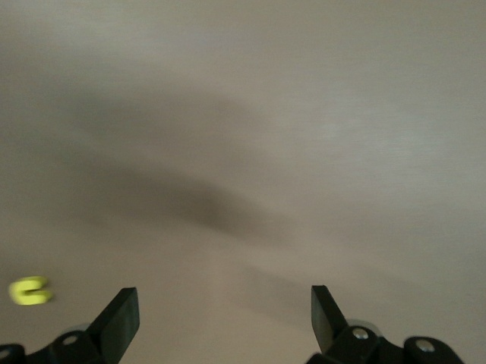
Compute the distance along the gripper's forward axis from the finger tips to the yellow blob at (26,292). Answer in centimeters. 8.5
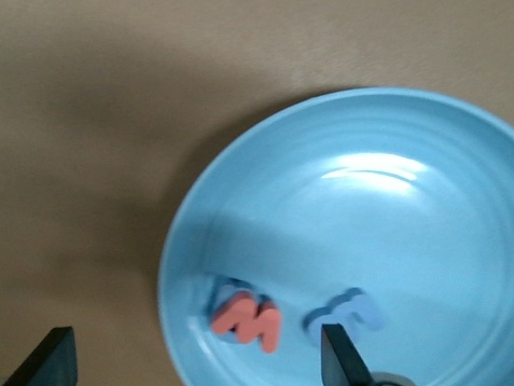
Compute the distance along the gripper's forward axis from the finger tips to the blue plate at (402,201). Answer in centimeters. 4.5
